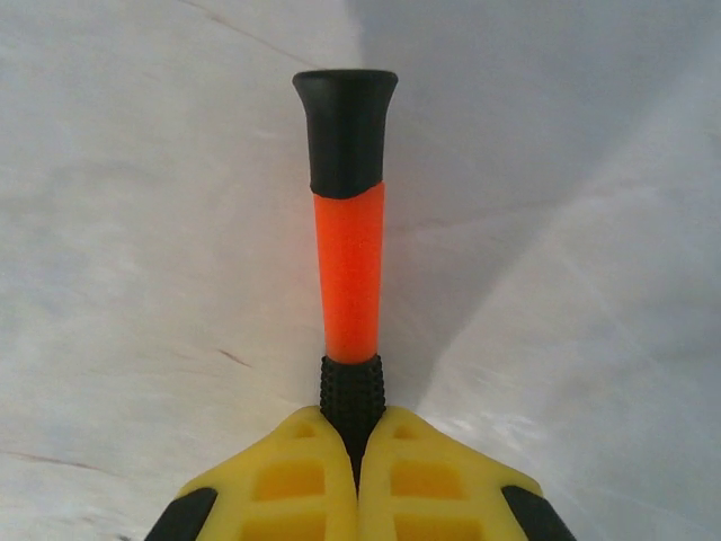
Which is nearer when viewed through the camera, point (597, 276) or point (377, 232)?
point (377, 232)

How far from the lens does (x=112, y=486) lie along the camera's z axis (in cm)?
9.7

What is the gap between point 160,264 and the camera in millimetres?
84

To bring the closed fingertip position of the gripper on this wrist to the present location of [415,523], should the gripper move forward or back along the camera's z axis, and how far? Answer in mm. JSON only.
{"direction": "back", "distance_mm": 36}

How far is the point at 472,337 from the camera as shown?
0.324ft

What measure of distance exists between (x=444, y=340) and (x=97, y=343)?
0.235 ft

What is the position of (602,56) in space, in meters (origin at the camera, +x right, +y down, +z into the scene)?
(0.048, -0.042, 0.085)

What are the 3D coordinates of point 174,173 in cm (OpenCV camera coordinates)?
(-3.3, -1.8, 8.0)

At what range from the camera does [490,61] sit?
3.22 inches

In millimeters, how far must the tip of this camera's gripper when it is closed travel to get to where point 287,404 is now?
17

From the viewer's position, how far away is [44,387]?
0.289ft

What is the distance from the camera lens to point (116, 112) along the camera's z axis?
7.5 cm

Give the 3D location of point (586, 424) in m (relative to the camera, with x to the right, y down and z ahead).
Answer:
(0.059, 0.039, 0.112)

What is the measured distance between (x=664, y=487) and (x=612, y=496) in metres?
0.016

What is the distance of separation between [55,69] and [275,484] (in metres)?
0.076

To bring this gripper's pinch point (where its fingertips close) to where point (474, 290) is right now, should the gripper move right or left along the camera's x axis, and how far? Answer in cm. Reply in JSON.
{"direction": "right", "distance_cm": 2.5}

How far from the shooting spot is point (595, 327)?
0.103 meters

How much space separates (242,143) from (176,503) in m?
0.058

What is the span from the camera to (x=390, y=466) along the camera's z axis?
0.069 m

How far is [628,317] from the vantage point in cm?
10.3

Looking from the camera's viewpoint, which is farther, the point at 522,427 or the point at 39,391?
the point at 522,427

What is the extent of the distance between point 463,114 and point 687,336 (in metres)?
0.080

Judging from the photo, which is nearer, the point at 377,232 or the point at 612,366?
the point at 377,232

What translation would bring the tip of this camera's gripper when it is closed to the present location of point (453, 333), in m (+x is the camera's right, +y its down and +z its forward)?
(0.021, -0.022, 0.005)

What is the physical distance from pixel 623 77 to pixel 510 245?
0.039 meters
